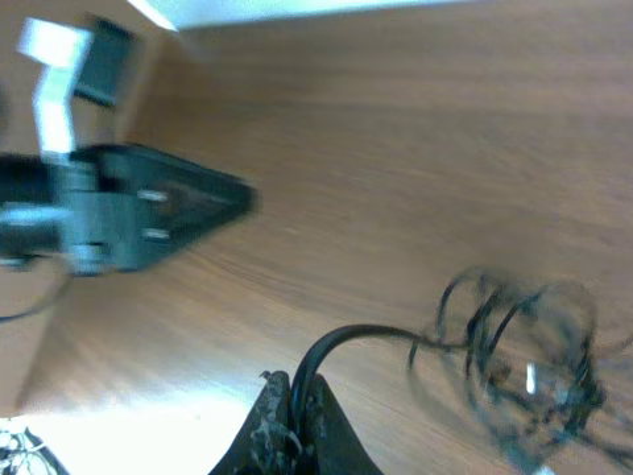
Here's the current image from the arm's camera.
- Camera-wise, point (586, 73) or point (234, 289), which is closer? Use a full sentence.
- Out of point (586, 73) and point (234, 289), closest to the camera is point (586, 73).
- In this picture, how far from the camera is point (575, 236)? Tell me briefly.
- The distance between the lens and point (575, 236) is 398 millimeters.
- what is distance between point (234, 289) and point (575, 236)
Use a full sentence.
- Taking depth into account, point (234, 289) and point (575, 236) are 408 millimeters apart.
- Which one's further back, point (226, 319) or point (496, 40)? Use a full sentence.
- In terms of distance to the camera, between point (226, 319) and point (496, 40) the larger belongs to point (226, 319).
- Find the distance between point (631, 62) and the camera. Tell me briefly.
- Looking through the camera, point (631, 62) is about 415 millimeters away.
